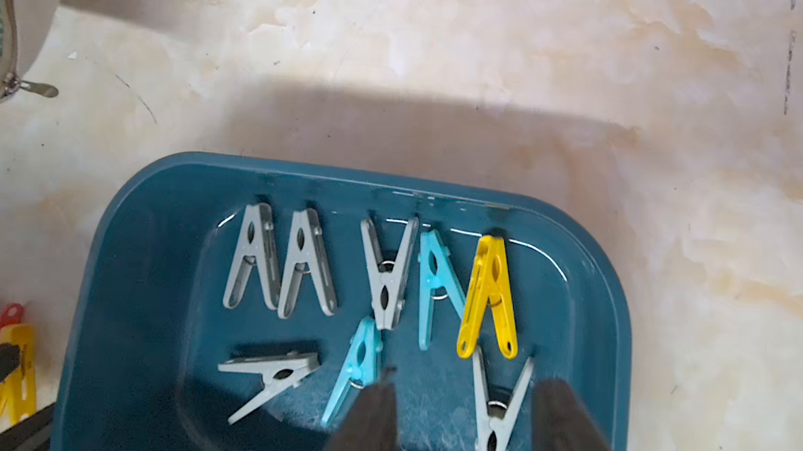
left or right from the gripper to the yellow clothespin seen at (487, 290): Right.
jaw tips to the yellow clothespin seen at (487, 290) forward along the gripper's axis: 117 millimetres.
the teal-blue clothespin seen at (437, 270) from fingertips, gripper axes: 10 millimetres left, 70 millimetres down, 130 millimetres forward.
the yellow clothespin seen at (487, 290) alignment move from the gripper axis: 15 millimetres right, 71 millimetres down.
